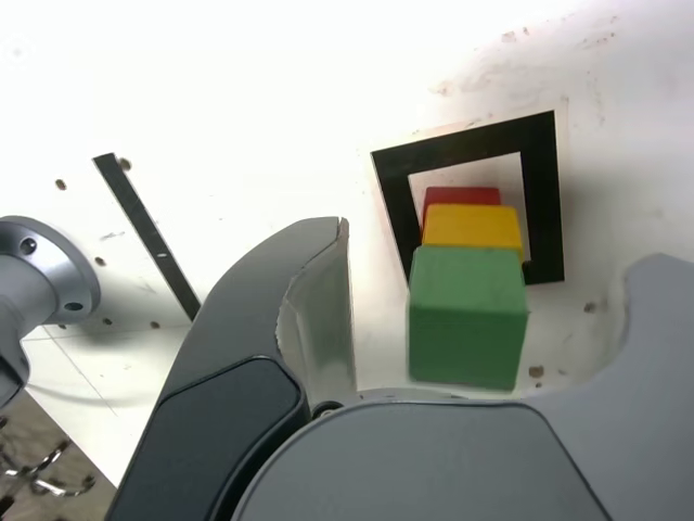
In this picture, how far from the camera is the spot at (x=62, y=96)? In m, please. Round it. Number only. 0.27
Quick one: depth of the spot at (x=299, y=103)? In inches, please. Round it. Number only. 9
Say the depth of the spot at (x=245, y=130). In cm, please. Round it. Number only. 25
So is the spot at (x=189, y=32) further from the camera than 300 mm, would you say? no
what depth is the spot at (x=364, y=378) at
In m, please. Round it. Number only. 0.35
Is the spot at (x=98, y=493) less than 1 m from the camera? no
